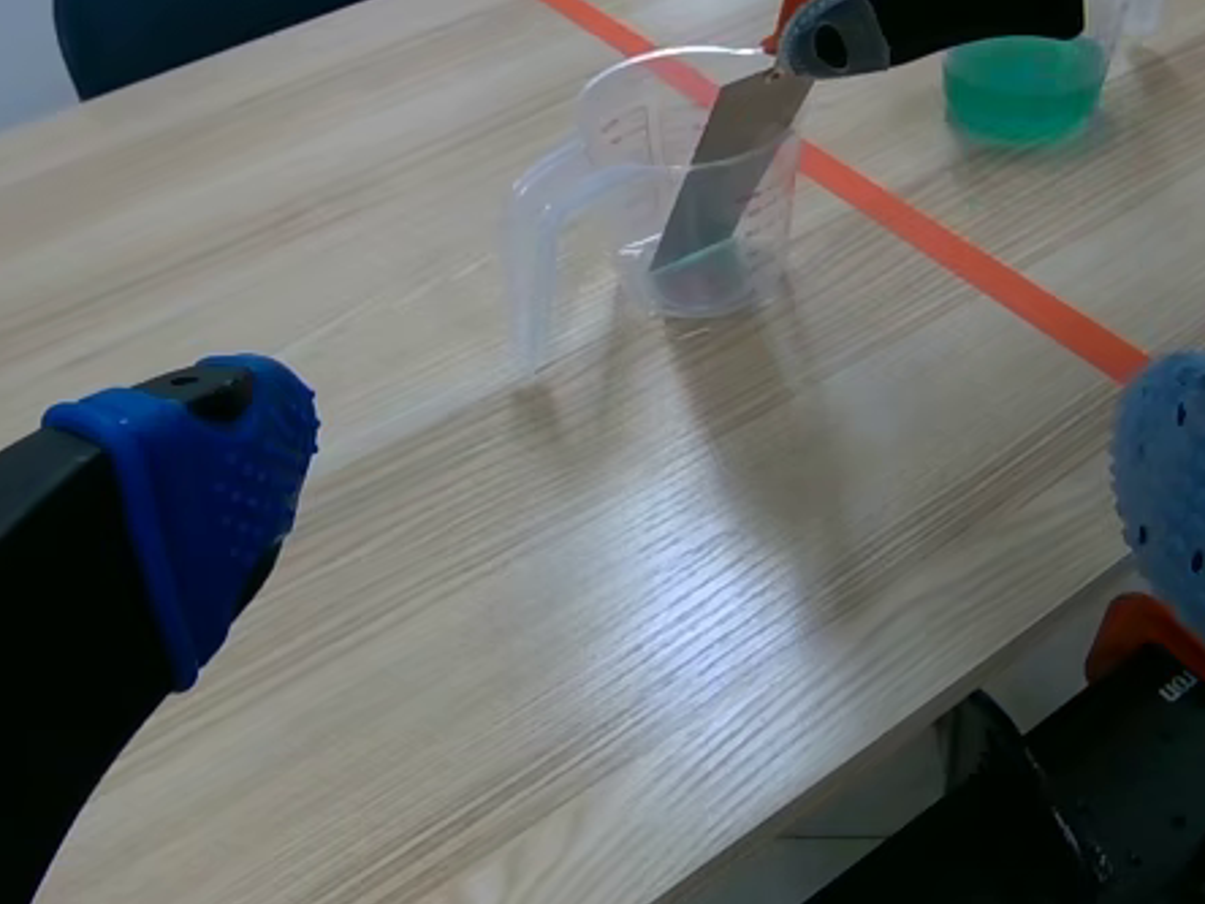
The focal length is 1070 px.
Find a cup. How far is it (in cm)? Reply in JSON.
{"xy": [630, 175], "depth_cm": 39.0}
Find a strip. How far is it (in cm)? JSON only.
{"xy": [943, 245], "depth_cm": 46.6}
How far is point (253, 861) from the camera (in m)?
0.303
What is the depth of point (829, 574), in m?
0.352
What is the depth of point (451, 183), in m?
0.546
